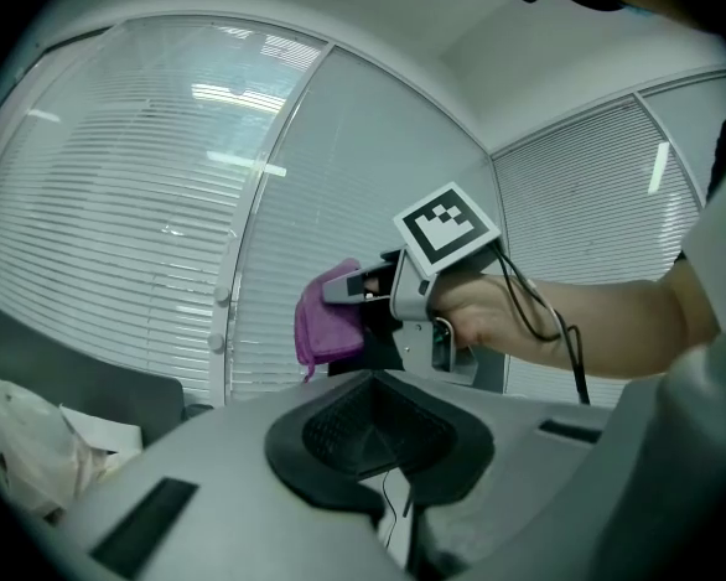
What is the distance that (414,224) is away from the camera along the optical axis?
5.47 inches

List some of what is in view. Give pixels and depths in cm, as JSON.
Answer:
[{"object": "cloth", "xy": [322, 321], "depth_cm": 21.9}]

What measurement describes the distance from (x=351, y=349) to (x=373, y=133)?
72.7 centimetres

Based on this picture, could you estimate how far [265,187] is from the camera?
0.384m

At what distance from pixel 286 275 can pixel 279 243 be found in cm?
7.5

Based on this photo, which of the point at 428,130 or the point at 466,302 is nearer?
the point at 466,302

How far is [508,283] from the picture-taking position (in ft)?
0.391

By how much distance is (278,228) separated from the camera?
398mm

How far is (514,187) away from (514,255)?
50.2 cm

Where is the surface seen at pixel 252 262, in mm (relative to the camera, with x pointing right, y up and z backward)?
(-236, 59, -367)

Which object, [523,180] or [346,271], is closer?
[346,271]

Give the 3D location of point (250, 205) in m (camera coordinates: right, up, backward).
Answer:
(-0.246, 0.183, -0.355)

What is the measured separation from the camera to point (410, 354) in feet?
0.467

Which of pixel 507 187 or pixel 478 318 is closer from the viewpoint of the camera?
pixel 478 318

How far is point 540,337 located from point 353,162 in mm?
610

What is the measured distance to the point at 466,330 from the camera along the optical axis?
0.437 ft

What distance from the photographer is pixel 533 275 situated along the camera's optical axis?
850 mm

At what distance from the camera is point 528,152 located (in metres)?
0.838
